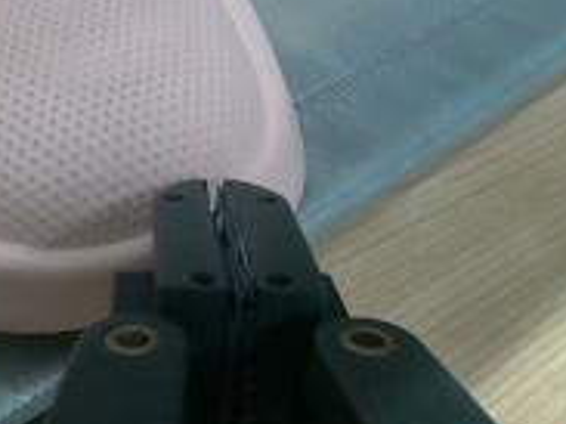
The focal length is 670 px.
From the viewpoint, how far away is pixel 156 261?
84mm

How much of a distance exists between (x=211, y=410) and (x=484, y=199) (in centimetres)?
10.7

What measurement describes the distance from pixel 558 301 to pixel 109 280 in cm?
10.7

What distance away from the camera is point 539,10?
201mm

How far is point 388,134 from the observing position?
0.546 ft

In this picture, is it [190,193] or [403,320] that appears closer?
[190,193]

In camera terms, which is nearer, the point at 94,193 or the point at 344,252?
the point at 94,193

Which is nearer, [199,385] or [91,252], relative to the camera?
[199,385]

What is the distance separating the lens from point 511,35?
0.193 m

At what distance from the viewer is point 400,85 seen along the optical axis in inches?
6.94

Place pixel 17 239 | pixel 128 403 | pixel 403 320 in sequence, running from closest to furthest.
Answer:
pixel 128 403, pixel 17 239, pixel 403 320

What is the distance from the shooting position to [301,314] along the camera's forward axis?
0.269 feet

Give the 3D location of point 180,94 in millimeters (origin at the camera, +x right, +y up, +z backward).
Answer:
(-19, 21, -121)

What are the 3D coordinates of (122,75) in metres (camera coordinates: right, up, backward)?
(-0.029, 0.024, -0.119)

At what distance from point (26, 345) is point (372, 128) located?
95 millimetres

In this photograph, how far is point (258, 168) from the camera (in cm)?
12.5

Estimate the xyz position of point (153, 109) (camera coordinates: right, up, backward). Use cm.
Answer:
(-2.3, 1.8, -11.8)

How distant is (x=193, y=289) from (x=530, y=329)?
0.100 metres

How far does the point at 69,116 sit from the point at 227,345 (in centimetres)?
5.4

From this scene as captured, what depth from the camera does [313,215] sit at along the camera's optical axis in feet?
0.488

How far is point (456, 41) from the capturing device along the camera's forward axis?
189 millimetres

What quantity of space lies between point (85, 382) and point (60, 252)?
0.143ft

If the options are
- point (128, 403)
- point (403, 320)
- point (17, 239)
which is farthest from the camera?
point (403, 320)
